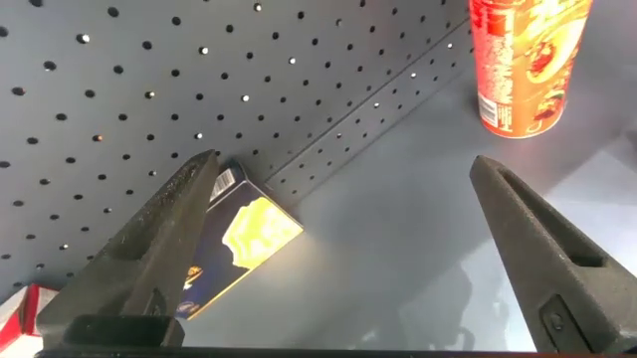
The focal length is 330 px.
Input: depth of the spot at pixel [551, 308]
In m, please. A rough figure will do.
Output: Maybe 0.08 m.
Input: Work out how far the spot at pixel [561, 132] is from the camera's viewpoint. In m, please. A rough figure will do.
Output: About 0.29 m.
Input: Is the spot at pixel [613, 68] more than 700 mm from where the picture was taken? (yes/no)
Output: No
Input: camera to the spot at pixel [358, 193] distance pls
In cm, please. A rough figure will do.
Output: Around 34 cm.
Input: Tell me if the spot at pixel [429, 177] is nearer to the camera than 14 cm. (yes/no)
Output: No
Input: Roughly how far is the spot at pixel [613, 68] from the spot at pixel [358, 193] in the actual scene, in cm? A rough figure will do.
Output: Around 26 cm.
